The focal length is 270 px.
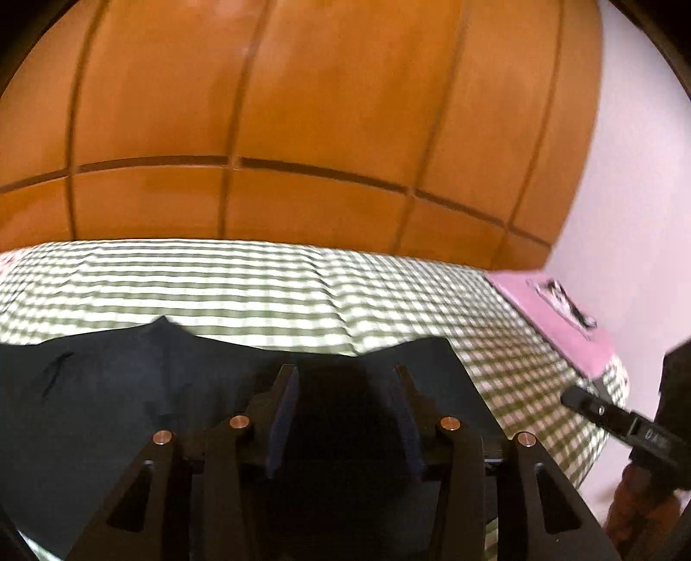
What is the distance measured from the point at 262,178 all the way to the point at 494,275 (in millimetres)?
584

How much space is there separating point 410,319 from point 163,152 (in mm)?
491

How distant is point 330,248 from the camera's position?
1.684 ft

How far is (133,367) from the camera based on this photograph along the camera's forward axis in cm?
17.7

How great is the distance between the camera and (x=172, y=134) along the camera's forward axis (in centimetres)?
31.0

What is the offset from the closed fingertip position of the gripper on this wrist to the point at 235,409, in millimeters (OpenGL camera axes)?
(-87, -56, -55)

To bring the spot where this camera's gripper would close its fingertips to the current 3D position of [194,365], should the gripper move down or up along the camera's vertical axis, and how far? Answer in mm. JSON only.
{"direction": "down", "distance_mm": 28}

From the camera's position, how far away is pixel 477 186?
55.5cm

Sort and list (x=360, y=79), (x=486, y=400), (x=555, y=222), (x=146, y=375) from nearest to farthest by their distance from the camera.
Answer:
(x=146, y=375)
(x=486, y=400)
(x=360, y=79)
(x=555, y=222)

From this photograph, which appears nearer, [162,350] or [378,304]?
[162,350]

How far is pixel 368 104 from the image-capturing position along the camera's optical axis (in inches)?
15.21

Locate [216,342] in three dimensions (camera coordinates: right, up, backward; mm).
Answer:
(-124, -45, -234)

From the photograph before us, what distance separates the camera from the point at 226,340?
0.252m

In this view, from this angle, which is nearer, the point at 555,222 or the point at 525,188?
the point at 525,188

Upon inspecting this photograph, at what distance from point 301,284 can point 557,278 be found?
1.014 meters

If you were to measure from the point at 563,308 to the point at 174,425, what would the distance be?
2.462 ft

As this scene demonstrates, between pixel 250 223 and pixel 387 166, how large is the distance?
0.942 ft

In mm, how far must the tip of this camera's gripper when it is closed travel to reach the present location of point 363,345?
169

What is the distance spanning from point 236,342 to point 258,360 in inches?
1.55

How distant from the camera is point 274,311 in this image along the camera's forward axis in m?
0.307

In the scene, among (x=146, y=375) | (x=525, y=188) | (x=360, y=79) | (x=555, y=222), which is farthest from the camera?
(x=555, y=222)

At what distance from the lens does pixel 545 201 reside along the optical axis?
0.653 m

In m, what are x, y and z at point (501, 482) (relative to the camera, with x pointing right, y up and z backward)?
(0.049, -0.058, -0.056)

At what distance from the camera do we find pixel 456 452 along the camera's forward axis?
0.061 meters

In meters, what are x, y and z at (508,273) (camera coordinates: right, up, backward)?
(0.438, 0.060, -0.606)

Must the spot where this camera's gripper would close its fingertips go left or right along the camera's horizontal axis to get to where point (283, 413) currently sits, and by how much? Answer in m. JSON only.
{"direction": "left", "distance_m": 0.022}

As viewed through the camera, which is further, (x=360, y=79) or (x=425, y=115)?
(x=425, y=115)
